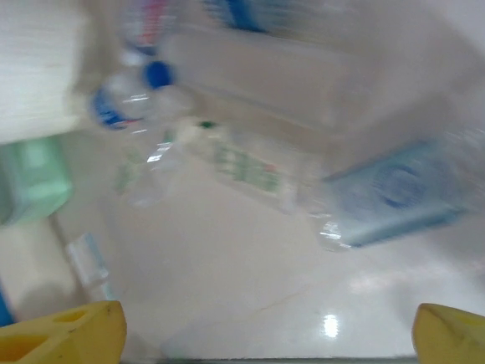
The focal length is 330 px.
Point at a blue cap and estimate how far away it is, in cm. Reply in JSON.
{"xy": [159, 75], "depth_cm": 35.8}
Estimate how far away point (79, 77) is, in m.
0.433
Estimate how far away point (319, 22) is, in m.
0.256
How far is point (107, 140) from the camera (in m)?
0.510
